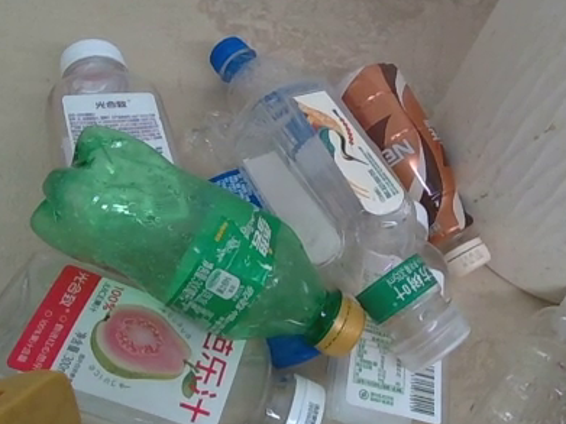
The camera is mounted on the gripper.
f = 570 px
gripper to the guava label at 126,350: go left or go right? Left.
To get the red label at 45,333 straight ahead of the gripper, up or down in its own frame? Down.
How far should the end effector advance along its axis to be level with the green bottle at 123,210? 0.138 metres.
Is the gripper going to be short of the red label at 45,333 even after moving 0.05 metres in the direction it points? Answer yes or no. Yes.
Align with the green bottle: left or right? Left.
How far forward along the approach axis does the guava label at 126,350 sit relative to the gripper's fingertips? 0.122 metres.
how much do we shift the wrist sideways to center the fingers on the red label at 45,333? 0.133 metres to the left.
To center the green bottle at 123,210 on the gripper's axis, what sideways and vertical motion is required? 0.096 metres to the left and 0.042 metres down.
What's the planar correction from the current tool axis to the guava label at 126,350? 0.100 metres to the left and 0.104 metres down.
